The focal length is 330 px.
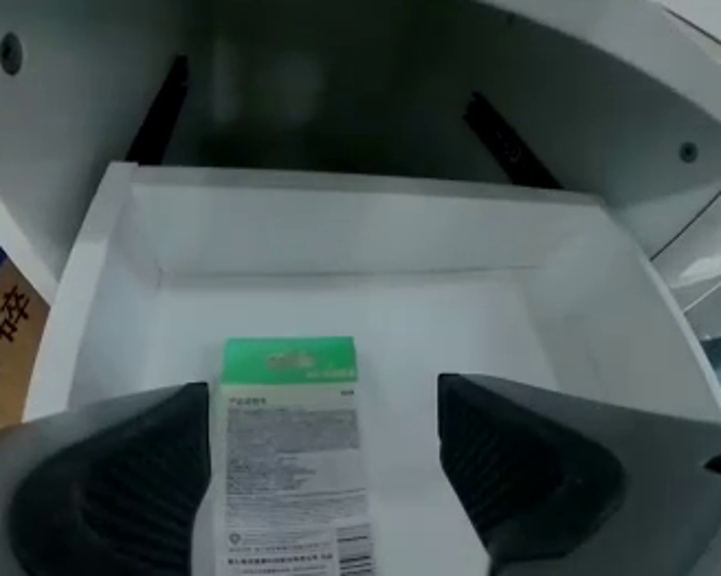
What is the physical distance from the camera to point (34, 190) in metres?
0.09

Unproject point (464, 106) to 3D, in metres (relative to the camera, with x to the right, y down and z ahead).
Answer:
(0.137, -0.223, 0.373)

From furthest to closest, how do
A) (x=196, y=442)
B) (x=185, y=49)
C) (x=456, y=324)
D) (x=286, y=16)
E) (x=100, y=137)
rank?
(x=286, y=16)
(x=185, y=49)
(x=456, y=324)
(x=100, y=137)
(x=196, y=442)

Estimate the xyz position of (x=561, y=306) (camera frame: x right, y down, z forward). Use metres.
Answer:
(0.165, 0.020, 0.260)

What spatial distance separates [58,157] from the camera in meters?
0.10

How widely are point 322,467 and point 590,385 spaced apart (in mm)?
200

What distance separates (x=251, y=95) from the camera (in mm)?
407

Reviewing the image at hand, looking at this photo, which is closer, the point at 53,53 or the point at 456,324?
the point at 53,53

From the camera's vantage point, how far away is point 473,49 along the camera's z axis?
1.109 ft

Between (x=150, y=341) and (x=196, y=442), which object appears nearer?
(x=196, y=442)

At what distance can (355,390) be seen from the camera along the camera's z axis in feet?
0.57

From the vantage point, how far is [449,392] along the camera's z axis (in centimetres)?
9.0

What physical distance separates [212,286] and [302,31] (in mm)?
372

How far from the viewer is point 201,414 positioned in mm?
81

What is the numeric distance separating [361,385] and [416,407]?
1.35 inches

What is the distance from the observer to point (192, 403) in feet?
0.25

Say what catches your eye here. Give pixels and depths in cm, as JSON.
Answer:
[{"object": "small flat packet", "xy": [286, 438], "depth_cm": 15.9}, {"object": "white desk drawer", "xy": [113, 258], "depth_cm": 11.6}]

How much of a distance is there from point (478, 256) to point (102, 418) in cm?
23.2
